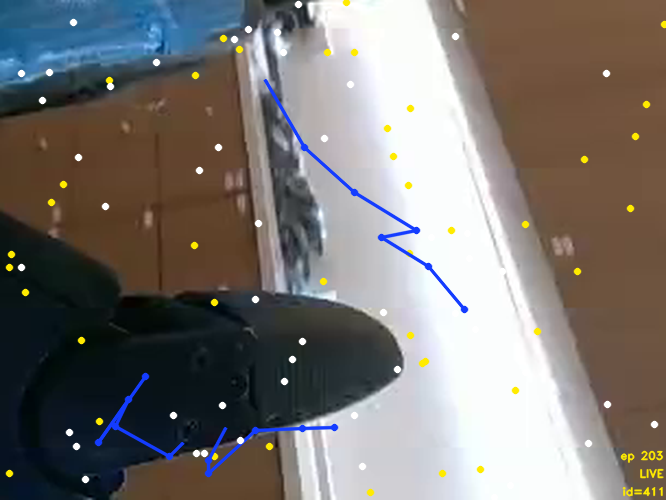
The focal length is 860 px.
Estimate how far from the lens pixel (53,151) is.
approx. 254 cm
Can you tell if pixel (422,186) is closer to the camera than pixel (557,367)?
no
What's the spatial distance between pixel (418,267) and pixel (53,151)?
approx. 115 cm
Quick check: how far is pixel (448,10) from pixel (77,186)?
approx. 136 cm
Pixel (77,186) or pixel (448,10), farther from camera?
pixel (448,10)
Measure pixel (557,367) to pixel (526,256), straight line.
approx. 34 cm
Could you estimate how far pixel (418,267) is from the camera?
approx. 255 cm
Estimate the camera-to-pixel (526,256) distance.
approx. 233 cm
